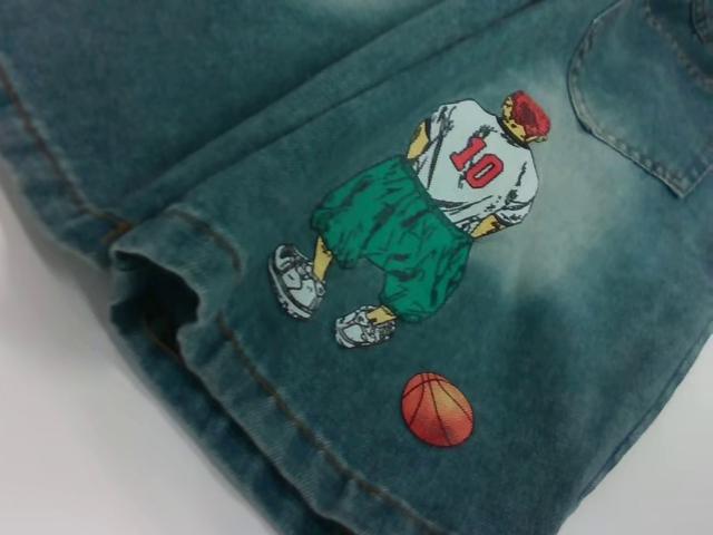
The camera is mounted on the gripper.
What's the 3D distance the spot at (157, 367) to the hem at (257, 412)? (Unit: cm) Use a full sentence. The distance separating the spot at (157, 367) and the hem at (257, 412) is roughly 3.1 cm.
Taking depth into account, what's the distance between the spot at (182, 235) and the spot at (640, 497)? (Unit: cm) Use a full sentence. As the crow flies, the spot at (182, 235) to the spot at (640, 497) is 19.8 cm.
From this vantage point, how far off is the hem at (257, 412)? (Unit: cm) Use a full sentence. Looking through the camera, the hem at (257, 412) is about 19.8 cm away.
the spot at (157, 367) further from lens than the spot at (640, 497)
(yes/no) no
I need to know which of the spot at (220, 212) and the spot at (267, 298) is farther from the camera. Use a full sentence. Ranking the spot at (220, 212) and the spot at (267, 298) by depth, the farther comes out as the spot at (267, 298).
